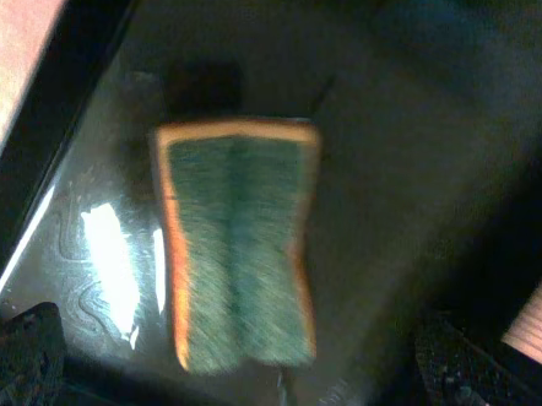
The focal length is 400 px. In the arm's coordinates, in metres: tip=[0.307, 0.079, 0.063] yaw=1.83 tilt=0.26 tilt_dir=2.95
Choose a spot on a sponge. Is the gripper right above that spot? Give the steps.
Sponge: at (238, 247)
Spot straight below the gripper: (223, 254)
Error right in the image ~ 0.005 m
Error up in the image ~ 0.003 m
Image right, in the arm's axes = (cos(yaw), sin(yaw)) = (cos(1.83), sin(1.83)) = (-0.256, 0.967)
Image up, in the arm's axes = (-sin(yaw), cos(yaw)) = (-0.967, -0.256)
Move = error right * image right + error up * image up = 0.005 * (-0.256, 0.967) + 0.003 * (-0.967, -0.256) = (-0.004, 0.004) m
New position = tip + move = (0.307, 0.079) + (-0.004, 0.004) = (0.303, 0.083) m
Distance to move = sqrt((-0.004)**2 + 0.004**2) = 0.006 m
Lined up (within 0.02 m)? 0.006 < 0.02, so yes
